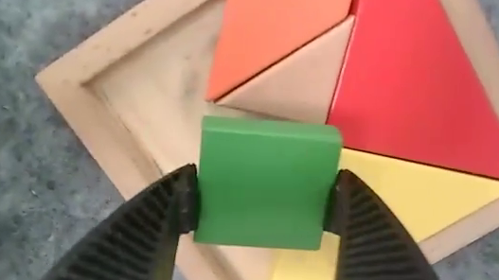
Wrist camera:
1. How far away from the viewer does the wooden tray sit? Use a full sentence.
The wooden tray appears at a camera distance of 4.9 inches.
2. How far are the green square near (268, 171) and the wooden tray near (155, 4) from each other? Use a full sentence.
The segment joining the green square and the wooden tray has a length of 2.3 inches.
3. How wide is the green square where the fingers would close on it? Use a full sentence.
A grasp on the green square requires a jaw opening of about 1.4 inches.
